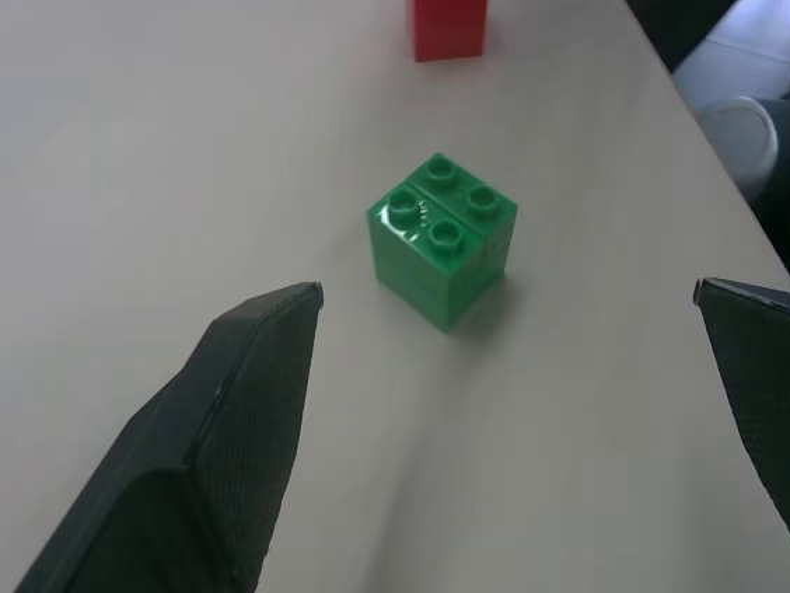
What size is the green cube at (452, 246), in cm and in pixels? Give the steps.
Real size ≈ 4.3 cm
Edge pixels: (388, 193), (493, 279)
Size in the image = sqrt((493 - 388)^2 + (279 - 193)^2) = 136 px
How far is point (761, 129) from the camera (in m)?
0.378
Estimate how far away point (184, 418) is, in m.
0.061
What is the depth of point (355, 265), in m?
0.183
